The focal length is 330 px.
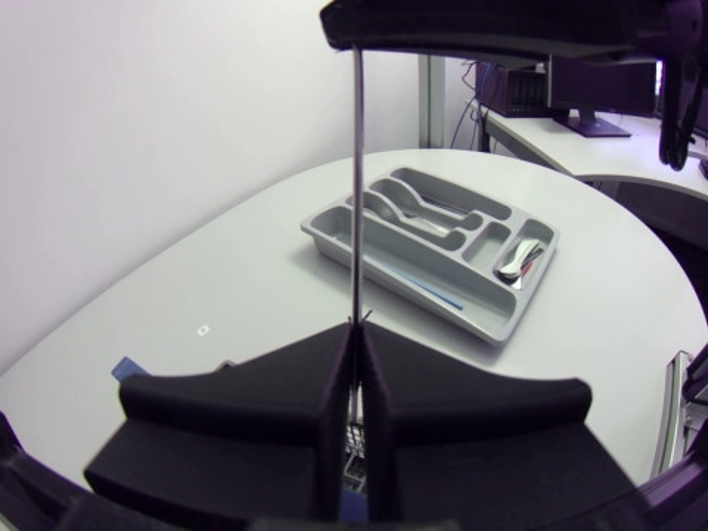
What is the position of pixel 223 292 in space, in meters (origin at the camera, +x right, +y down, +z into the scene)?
(-0.209, 0.046, 0.508)

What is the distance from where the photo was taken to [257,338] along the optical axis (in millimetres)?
436

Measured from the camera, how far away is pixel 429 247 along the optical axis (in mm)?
476

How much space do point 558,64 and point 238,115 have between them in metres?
0.994

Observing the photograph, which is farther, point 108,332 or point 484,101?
point 484,101

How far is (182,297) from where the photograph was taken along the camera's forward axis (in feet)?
1.660

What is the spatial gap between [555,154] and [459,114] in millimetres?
588

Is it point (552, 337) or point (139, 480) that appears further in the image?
point (552, 337)

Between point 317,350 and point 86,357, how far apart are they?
0.559 m

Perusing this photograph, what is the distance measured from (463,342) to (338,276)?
217 millimetres

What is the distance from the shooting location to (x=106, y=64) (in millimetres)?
379

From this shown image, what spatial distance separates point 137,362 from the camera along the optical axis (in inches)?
15.97

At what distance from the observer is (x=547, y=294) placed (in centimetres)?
44.2

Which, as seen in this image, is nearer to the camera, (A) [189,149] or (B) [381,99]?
(A) [189,149]

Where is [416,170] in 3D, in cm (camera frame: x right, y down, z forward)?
(12.9, -19.3, 65.6)

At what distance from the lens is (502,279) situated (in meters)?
0.467

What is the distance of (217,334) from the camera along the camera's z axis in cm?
44.6
